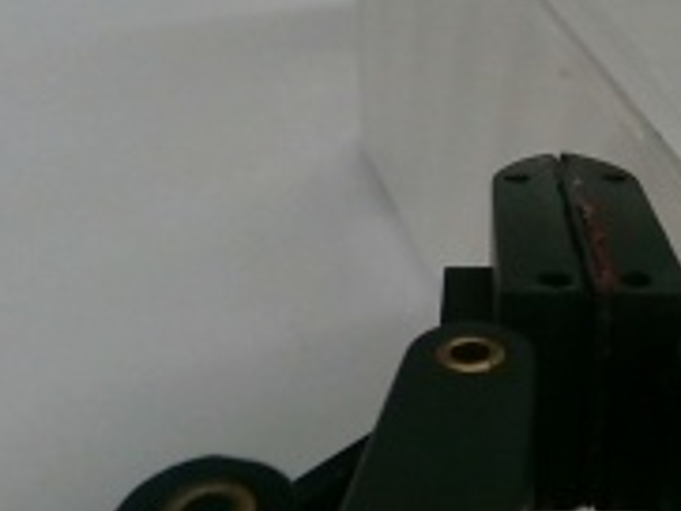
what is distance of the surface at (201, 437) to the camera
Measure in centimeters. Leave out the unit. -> 16.8
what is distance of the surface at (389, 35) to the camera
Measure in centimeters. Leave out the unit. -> 16.3
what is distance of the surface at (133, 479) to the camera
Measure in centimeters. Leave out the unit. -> 16.3
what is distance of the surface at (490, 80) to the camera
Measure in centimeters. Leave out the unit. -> 12.1
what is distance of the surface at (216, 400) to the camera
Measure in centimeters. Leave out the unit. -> 17.3
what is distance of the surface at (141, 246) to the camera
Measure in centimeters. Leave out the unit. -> 19.4
